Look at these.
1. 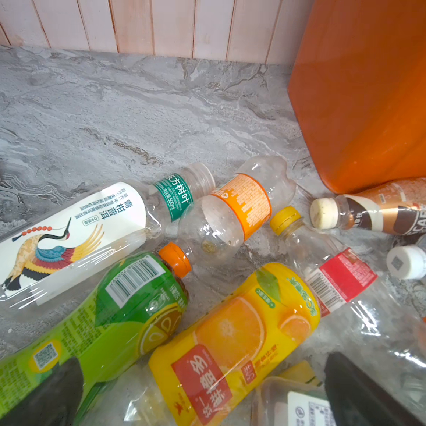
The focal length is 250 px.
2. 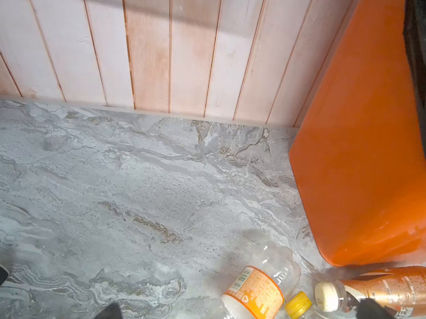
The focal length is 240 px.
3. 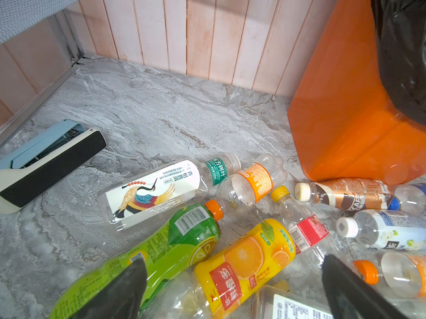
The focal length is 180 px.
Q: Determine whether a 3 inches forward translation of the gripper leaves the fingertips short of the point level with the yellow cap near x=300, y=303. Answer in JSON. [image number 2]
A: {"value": true}
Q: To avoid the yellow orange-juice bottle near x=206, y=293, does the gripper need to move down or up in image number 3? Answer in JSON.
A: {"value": "up"}
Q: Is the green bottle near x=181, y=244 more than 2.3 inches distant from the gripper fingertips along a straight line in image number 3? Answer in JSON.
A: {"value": true}
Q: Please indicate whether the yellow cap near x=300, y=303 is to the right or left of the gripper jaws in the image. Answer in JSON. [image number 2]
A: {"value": "right"}
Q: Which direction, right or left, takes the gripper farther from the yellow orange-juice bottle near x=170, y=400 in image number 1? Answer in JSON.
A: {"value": "right"}
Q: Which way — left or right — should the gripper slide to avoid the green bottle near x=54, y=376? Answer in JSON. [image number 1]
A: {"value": "right"}
